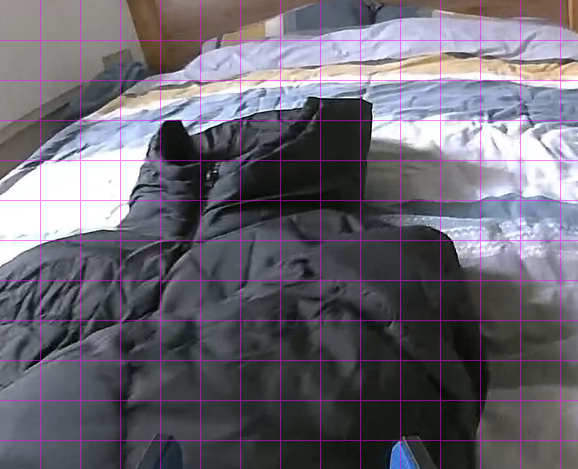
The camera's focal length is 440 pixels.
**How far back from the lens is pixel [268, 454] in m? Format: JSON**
{"result_m": 0.153}

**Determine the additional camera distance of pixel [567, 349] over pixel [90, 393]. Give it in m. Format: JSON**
{"result_m": 0.078}

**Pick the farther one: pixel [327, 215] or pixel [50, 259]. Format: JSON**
{"result": "pixel [50, 259]"}

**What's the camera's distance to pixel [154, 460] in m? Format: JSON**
{"result_m": 0.092}

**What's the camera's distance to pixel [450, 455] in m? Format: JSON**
{"result_m": 0.167}

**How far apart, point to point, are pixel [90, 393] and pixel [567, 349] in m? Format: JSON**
{"result_m": 0.298}

